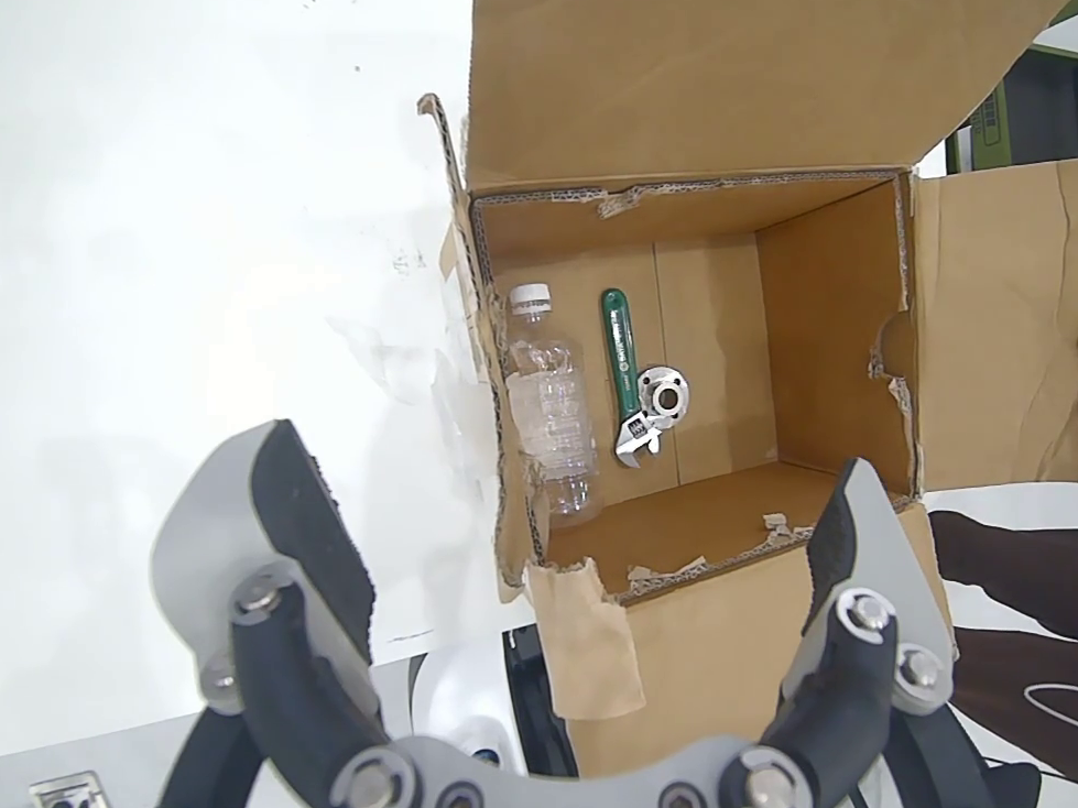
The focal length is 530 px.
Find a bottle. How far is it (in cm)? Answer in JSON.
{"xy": [545, 382], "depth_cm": 39.8}
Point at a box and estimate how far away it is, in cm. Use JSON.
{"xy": [701, 119], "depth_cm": 25.3}
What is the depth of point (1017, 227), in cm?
34.5
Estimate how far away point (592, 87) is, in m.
0.217
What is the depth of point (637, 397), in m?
0.461
